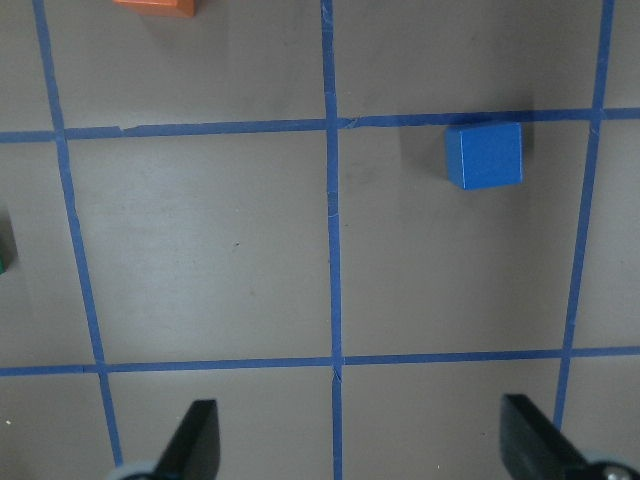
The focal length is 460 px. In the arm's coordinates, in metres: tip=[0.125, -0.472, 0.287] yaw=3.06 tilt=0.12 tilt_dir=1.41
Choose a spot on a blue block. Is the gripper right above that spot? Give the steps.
Blue block: at (485, 154)
Going straight down, the gripper lands at: (338, 235)
Gap right in the picture ≈ 0.118 m
Gap up in the picture ≈ 0.077 m
Picture right, in the arm's axes = (cos(yaw), sin(yaw)) = (cos(3.06), sin(3.06)) = (-0.997, 0.082)
Picture up, in the arm's axes = (-sin(yaw), cos(yaw)) = (-0.082, -0.997)
Move = gap right × picture right + gap up × picture up = 0.118 × (-0.997, 0.082) + 0.077 × (-0.082, -0.997) = (-0.124, -0.067) m
New position = tip + move = (0.125, -0.472) + (-0.124, -0.067) = (0.001, -0.539) m
Distance to move = √((-0.124)² + (-0.067)²) = 0.141 m
Lined up (within 0.02 m)? 0.141 ≥ 0.02, so no
